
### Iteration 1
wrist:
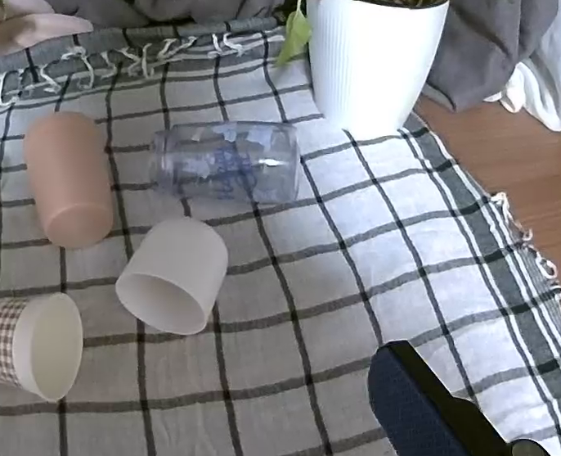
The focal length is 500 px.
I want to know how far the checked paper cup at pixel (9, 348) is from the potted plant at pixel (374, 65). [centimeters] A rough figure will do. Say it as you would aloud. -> Thirty-eight centimetres
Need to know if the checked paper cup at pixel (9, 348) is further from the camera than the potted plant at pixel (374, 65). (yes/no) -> No
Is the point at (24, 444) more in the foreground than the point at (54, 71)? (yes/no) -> Yes
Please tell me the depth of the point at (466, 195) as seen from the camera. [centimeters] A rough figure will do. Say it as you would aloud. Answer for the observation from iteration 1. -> Forty-six centimetres
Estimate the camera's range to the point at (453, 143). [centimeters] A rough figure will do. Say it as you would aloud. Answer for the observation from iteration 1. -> Fifty-three centimetres

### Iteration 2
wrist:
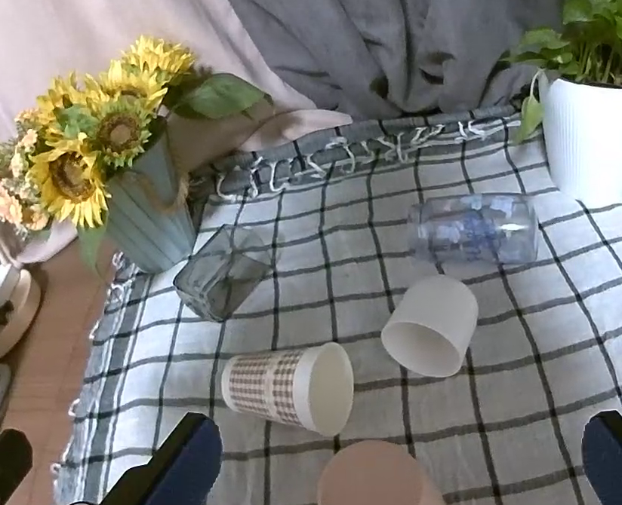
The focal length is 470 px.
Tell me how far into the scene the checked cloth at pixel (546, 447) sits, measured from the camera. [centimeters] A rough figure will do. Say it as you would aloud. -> Twenty-nine centimetres
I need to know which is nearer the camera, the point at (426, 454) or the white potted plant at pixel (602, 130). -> The point at (426, 454)
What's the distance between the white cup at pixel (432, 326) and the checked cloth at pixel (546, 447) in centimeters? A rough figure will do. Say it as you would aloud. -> Thirteen centimetres
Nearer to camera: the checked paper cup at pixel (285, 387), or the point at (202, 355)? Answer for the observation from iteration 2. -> The checked paper cup at pixel (285, 387)
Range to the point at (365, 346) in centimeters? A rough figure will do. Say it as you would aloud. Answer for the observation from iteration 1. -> Thirty-six centimetres
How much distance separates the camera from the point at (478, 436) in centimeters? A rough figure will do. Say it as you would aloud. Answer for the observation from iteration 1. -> Eight centimetres
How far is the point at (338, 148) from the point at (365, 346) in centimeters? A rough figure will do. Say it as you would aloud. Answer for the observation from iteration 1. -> Twenty-one centimetres
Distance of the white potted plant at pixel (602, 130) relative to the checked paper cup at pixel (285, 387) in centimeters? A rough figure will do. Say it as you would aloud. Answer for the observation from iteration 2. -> Thirty-eight centimetres
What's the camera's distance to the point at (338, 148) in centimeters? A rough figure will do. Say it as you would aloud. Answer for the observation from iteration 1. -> Fifty centimetres
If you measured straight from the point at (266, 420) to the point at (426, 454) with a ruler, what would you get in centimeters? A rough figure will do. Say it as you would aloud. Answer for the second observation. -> Fourteen centimetres
